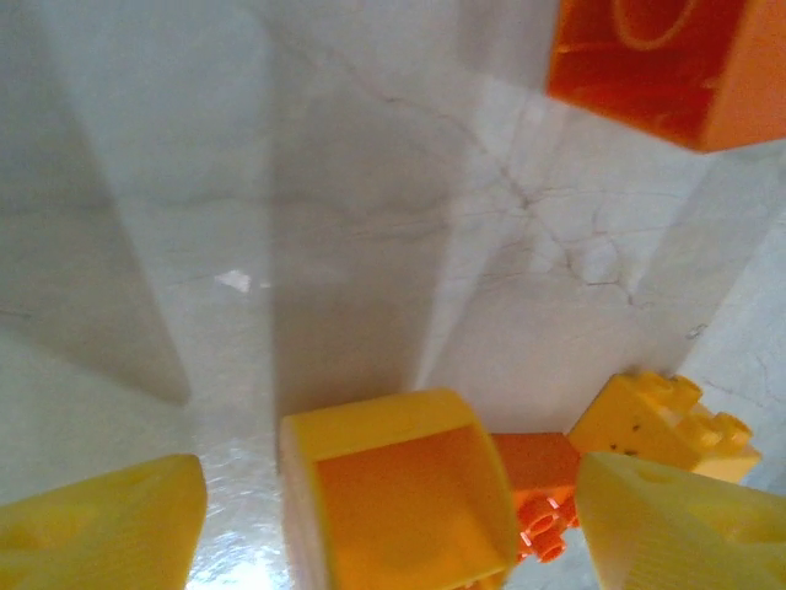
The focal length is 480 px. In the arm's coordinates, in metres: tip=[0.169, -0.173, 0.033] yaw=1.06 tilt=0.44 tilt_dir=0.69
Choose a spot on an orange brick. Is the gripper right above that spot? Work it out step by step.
Orange brick: pixel (651, 62)
Spot straight below the gripper: (390, 479)
Error right in the image ~ 0.036 m
Error up in the image ~ 0.072 m
Image right, in the arm's axes = (cos(yaw), sin(yaw)) = (cos(1.06), sin(1.06)) = (0.489, 0.872)
Image up, in the arm's axes = (-sin(yaw), cos(yaw)) = (-0.872, 0.489)
Move = error right * image right + error up * image up = 0.036 * (0.489, 0.872) + 0.072 * (-0.872, 0.489) = (-0.045, 0.067) m
Target = tip + move = (0.169, -0.173) + (-0.045, 0.067) = (0.124, -0.106) m
Distance to move = sqrt((-0.045)**2 + 0.067**2) = 0.081 m
Lined up (within 0.02 m)? 0.081 >= 0.02, so no
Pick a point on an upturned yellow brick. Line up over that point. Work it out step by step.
Upturned yellow brick: pixel (393, 503)
Spot straight below the gripper: (390, 479)
Error right in the image ~ -0.004 m
Error up in the image ~ 0.009 m (measured parallel to the ground, though from here the point appears below the landing spot)
Image right, in the arm's axes = (cos(yaw), sin(yaw)) = (cos(1.06), sin(1.06)) = (0.489, 0.872)
Image up, in the arm's axes = (-sin(yaw), cos(yaw)) = (-0.872, 0.489)
Move = error right * image right + error up * image up = -0.004 * (0.489, 0.872) + 0.009 * (-0.872, 0.489) = (-0.010, 0.001) m
Target = tip + move = (0.169, -0.173) + (-0.010, 0.001) = (0.159, -0.172) m
Distance to move = sqrt((-0.010)**2 + 0.001**2) = 0.010 m
Lined up before the move (within 0.02 m)? 0.010 < 0.02, so yes
